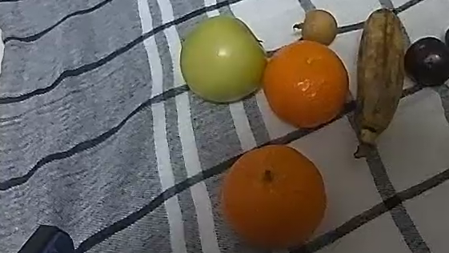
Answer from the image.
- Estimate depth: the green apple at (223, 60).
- Roughly 26 cm
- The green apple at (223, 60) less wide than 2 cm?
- No
